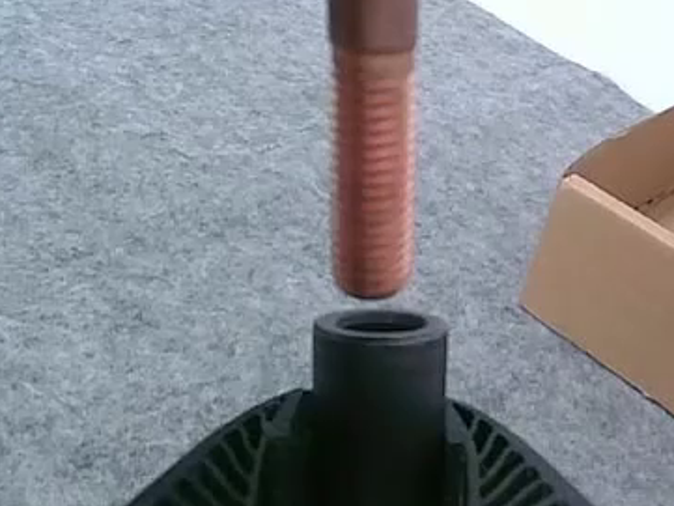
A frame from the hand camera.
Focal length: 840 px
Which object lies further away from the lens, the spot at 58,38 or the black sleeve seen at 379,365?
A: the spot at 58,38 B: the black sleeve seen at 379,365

A

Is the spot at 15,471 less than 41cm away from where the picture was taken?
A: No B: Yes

B

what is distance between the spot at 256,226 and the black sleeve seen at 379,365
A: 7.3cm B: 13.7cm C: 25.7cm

C

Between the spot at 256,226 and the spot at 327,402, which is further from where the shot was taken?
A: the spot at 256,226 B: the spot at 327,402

A

